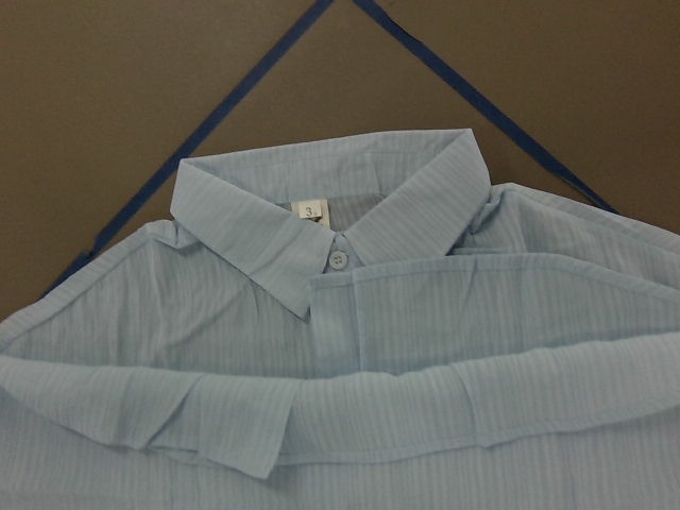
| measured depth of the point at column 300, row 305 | 33 cm |
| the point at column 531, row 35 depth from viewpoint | 33 cm |
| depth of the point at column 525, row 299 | 32 cm |
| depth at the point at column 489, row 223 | 32 cm |
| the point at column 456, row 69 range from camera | 33 cm |
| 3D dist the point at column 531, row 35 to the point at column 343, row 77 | 13 cm |
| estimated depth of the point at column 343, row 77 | 34 cm |
